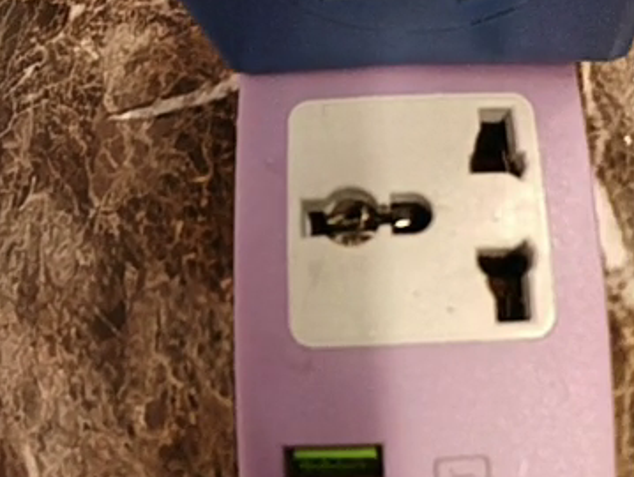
Prompt: Distance from camera to pixel (99, 302) minus distance to pixel (276, 325): what is it? (in millimeters)
Response: 53 millimeters farther.

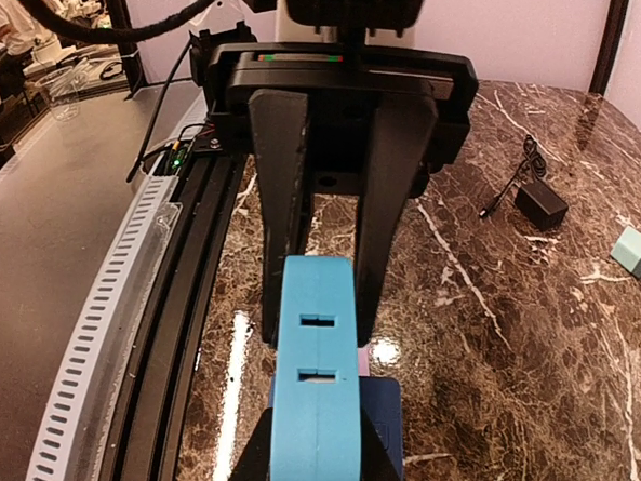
Prompt: Distance from camera to pixel (477, 2) minus distance to pixel (172, 424): what is it? (in millimeters)
Response: 327 millimeters farther.

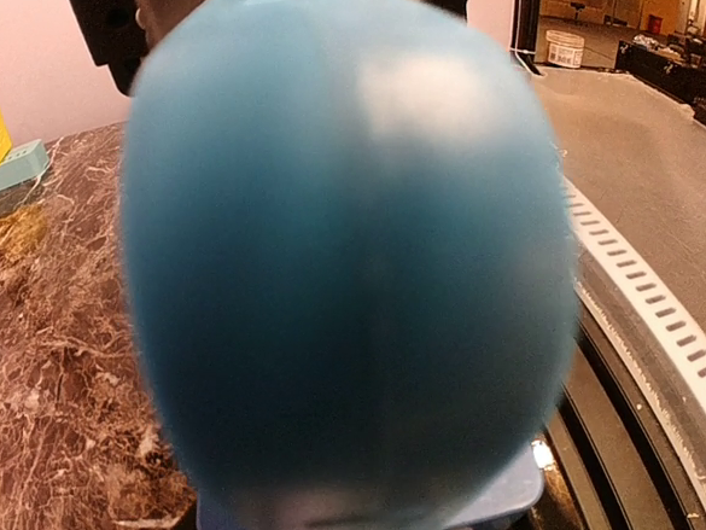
Prompt: Distance from camera to pixel (38, 83) minus distance to pixel (121, 51): what is it? (in millimeters)
Response: 385 millimeters farther.

